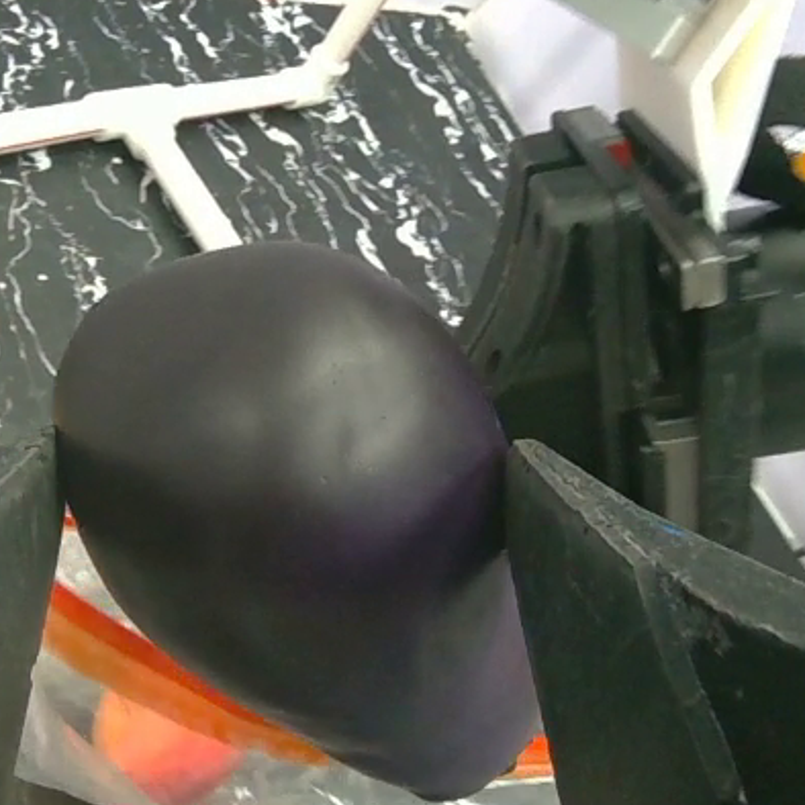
Operator: Find the depth of the dark purple eggplant. (in centimetres)
Robot: about 12.6 centimetres
Operator: Could you tell me whether the dark purple eggplant would fit into a gap 3 centimetres wide? Reply YES or NO.
Robot: NO
